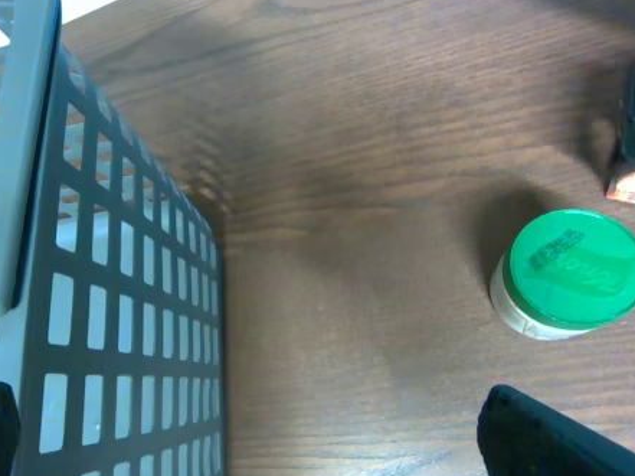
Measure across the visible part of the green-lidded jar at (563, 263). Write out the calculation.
True span: about 6.6 cm
Endpoints: (547, 213), (586, 331)
Apparent span = sqrt((586 - 547)^2 + (331 - 213)^2) = 124 px
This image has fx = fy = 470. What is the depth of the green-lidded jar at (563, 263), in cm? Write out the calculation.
Depth = focal length * true span / apparent span = 470 * 6.6 / 124 = 25.0 cm
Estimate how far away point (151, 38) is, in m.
0.520
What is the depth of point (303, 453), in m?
0.351
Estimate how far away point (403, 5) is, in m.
0.429
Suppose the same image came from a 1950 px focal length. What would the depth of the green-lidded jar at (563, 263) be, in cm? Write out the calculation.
Depth = focal length * true span / apparent span = 1950 * 6.6 / 124 = 103.8 cm
